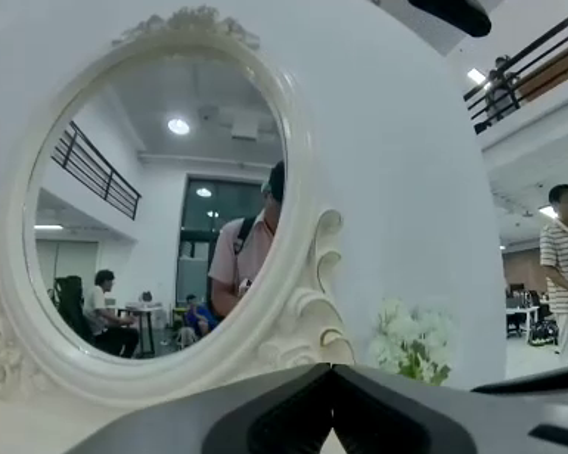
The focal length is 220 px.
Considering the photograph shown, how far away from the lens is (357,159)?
356 millimetres

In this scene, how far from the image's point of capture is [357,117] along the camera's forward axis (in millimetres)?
387

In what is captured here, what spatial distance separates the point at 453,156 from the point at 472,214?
0.516 feet

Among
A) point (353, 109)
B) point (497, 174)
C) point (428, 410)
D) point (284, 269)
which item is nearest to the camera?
point (428, 410)

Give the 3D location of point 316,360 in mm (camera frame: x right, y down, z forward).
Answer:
(33, 157, 232)

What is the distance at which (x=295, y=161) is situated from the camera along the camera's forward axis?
320 millimetres

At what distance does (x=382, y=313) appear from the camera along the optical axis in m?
0.269

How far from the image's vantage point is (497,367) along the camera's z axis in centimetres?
32.1

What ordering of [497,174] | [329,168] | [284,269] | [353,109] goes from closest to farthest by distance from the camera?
[284,269] < [329,168] < [353,109] < [497,174]

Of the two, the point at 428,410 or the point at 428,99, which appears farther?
the point at 428,99

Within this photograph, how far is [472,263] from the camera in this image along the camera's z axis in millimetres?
376

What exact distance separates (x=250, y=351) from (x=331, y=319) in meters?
0.102

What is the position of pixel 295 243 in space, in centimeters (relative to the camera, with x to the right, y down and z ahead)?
(1.4, 2.0, 26.6)

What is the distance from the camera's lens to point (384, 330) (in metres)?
0.260

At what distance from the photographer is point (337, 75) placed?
403 mm

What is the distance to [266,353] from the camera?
23.6 centimetres

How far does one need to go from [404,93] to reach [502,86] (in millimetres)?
3359

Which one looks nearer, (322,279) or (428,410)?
(428,410)

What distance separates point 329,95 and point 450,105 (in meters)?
0.475

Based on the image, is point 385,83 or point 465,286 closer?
point 465,286

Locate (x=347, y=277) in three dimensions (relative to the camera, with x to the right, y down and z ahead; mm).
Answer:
(84, 68, 284)

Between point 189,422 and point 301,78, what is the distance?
0.459m

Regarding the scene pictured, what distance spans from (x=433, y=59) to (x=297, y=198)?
32.86 inches
